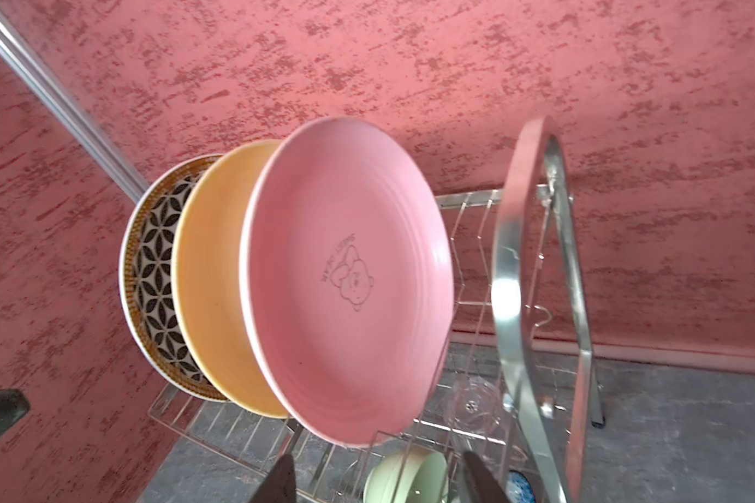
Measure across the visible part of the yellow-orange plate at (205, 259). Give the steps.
Real size ≈ 15.0 cm
Edges: (224, 155), (231, 399)
Apparent size = √((231 − 224)² + (399 − 155)²) = 244 px
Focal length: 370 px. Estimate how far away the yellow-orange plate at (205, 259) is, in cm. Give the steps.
Depth = focal length × real size ÷ apparent size = 370 × 15.0 ÷ 244 = 22.7 cm
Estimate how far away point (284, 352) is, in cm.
20.1
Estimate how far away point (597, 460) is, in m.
0.44
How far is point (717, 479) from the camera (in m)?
0.38
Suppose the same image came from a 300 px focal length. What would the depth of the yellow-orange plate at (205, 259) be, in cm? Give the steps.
Depth = focal length × real size ÷ apparent size = 300 × 15.0 ÷ 244 = 18.4 cm
